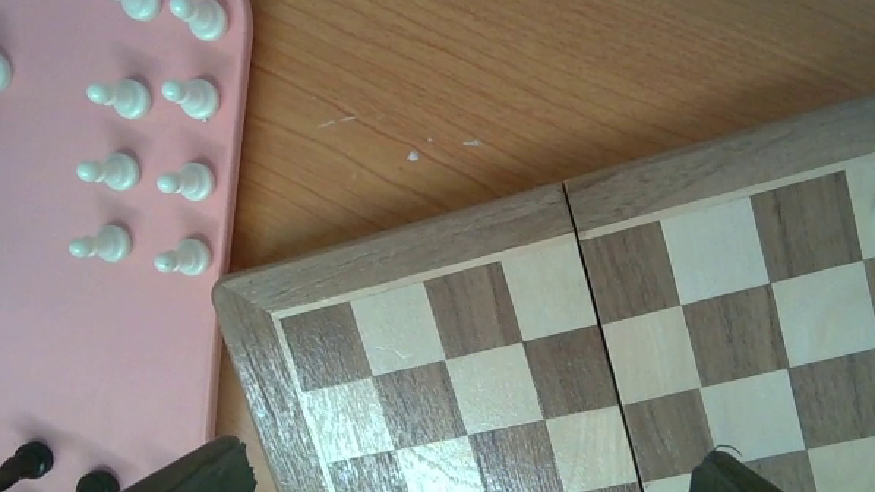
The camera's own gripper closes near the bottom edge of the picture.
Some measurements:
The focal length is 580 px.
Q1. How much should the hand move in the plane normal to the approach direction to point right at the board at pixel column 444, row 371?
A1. 12 mm left, 54 mm down

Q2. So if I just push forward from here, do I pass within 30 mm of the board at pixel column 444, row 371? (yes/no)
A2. no

